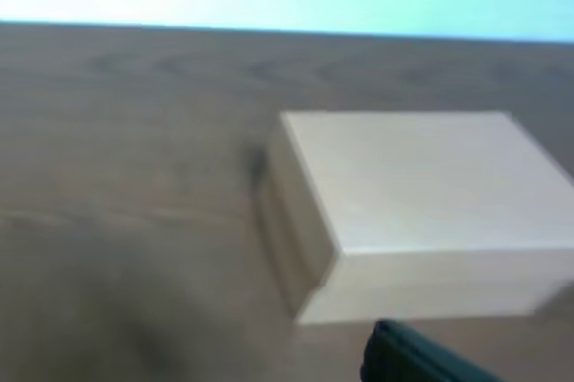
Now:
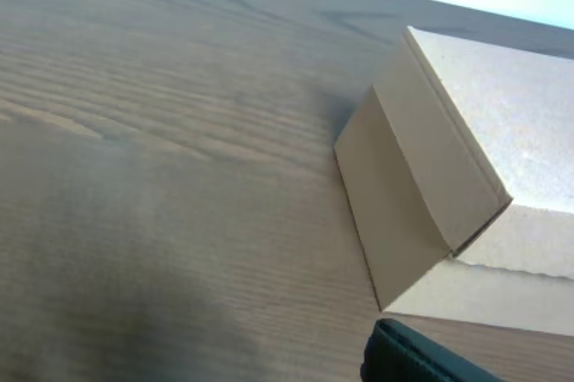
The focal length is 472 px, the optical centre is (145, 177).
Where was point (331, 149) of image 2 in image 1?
[253, 200]
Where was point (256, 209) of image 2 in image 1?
[197, 260]
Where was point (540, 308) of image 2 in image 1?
[404, 306]
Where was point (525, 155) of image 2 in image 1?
[356, 211]
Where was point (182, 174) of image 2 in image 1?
[139, 241]
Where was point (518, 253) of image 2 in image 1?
[362, 279]
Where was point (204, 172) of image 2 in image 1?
[155, 237]
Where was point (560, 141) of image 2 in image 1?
[383, 193]
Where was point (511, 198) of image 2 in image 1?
[341, 250]
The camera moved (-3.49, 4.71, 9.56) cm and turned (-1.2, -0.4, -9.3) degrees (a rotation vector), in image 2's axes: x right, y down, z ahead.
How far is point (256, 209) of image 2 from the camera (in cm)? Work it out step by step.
Match in image 1: (197, 260)
Lens distortion: small
Without the rotation = (197, 260) rotated by (1.2, 0.4, 9.3) degrees = (187, 257)
Disparity in x = 187 - 256 = -69 px
Pixels from centre = 187 - 145 = 42 px
Depth = (focal length * move right - pixels from centre * move ahead) / disparity = (472 * (-3.49) - 42 * 9.56) / (-69) = (-1647.28 - 401.52) / (-69) = -2048.8 / (-69) = 29.7 cm
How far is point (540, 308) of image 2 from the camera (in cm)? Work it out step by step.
Match in image 1: (404, 306)
Lens distortion: small
Without the rotation = (404, 306) rotated by (1.2, 0.4, 9.3) degrees = (383, 336)
Disparity in x = 383 - 540 = -157 px
Pixels from centre = 383 - 145 = 238 px
Depth = (focal length * move right - pixels from centre * move ahead) / disparity = (472 * (-3.49) - 238 * 9.56) / (-157) = (-1647.28 - 2275.28) / (-157) = -3922.56 / (-157) = 25.0 cm
